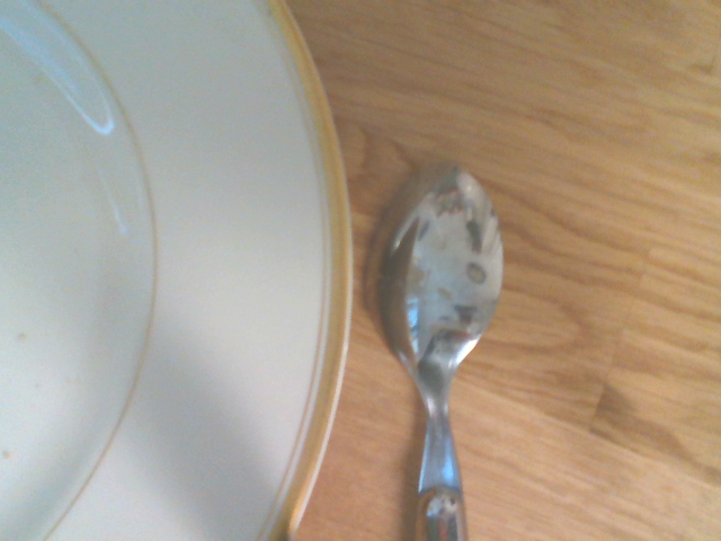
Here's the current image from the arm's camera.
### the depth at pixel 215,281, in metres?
0.152 metres

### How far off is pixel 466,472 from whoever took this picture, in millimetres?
171 millimetres

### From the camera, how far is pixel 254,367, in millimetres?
147 millimetres

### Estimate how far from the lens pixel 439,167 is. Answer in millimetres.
180 millimetres

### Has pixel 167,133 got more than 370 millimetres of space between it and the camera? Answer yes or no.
no

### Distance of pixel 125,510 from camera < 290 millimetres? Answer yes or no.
yes

